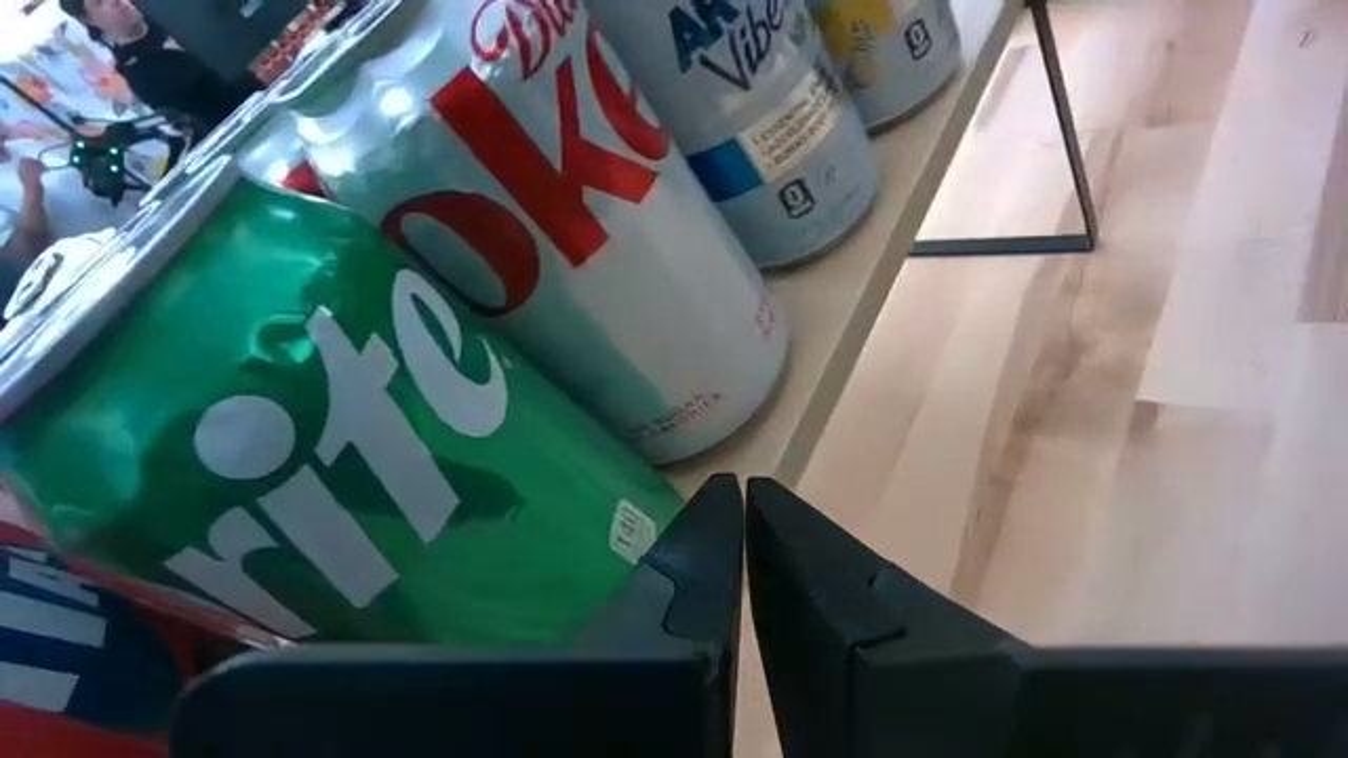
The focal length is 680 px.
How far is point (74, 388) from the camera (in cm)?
8.2
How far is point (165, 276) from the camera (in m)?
0.09
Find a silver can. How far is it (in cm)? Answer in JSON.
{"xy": [485, 135], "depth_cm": 11.8}
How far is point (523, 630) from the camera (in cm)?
11.9
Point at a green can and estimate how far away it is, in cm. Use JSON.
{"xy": [287, 443], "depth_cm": 8.8}
